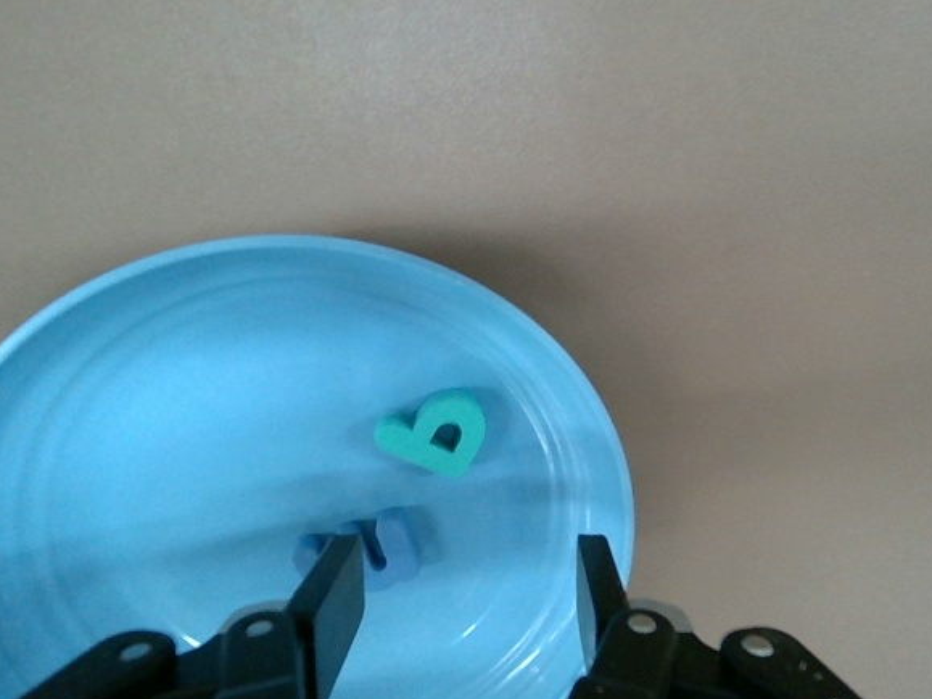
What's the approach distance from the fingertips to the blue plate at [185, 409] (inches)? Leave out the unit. 0.8
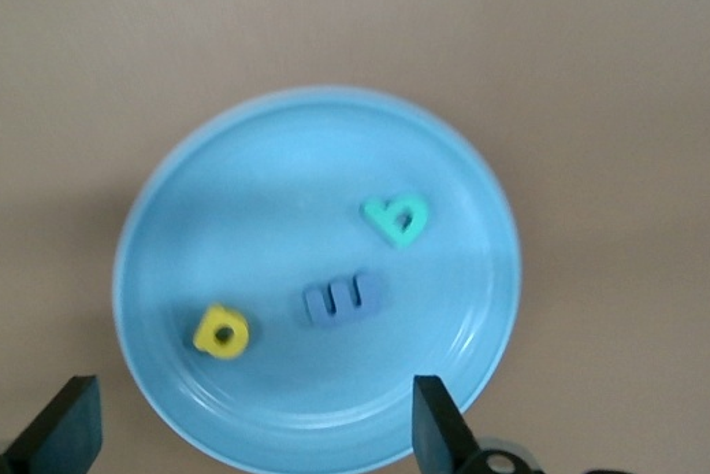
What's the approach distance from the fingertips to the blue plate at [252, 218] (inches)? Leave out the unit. 4.2
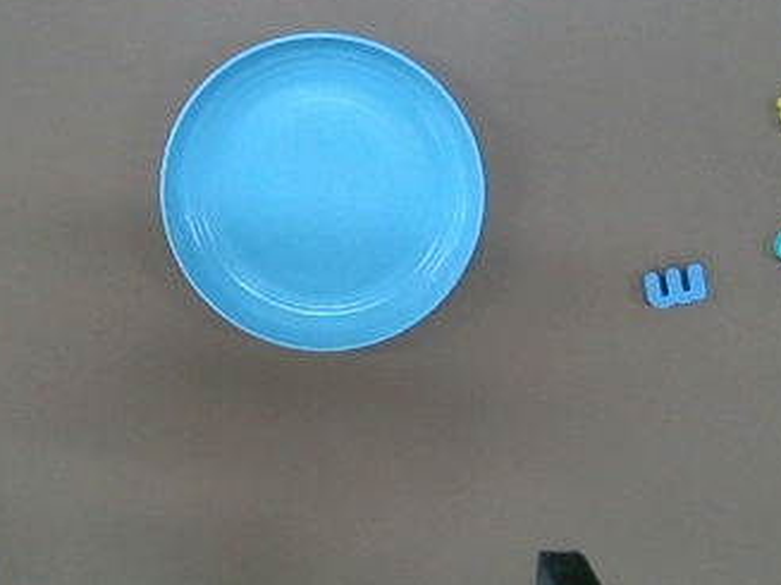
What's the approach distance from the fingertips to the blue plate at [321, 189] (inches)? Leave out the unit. 16.8
